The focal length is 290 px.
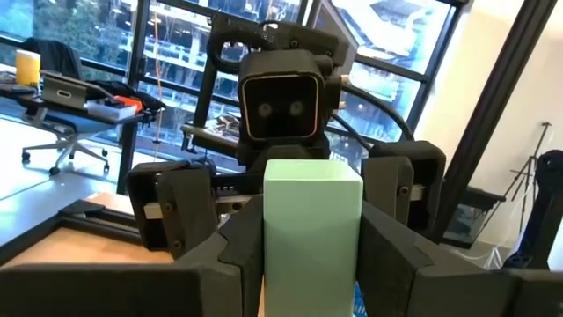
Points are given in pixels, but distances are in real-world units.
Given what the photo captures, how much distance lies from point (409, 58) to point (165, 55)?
2746mm

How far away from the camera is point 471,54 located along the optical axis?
8.982ft

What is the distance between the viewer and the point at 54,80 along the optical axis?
1586 millimetres

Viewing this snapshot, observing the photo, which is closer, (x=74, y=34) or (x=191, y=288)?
(x=191, y=288)

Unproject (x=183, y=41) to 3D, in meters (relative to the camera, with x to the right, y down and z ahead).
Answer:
(-1.123, -1.330, 3.154)

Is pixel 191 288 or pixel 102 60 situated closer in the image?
pixel 191 288

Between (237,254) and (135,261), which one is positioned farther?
(135,261)

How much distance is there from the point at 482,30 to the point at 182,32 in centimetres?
305.4

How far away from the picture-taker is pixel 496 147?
9.336 ft

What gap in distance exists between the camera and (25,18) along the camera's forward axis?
3.047 meters

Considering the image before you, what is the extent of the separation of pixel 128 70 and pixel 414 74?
3.215 metres

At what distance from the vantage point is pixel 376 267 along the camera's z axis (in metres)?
0.078

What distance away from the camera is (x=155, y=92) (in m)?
3.238

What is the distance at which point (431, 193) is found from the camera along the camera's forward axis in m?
0.191

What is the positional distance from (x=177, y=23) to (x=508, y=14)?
329.5cm

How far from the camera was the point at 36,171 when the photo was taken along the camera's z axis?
2396 millimetres

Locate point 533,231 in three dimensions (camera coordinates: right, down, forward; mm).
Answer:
(514, 144, 580)
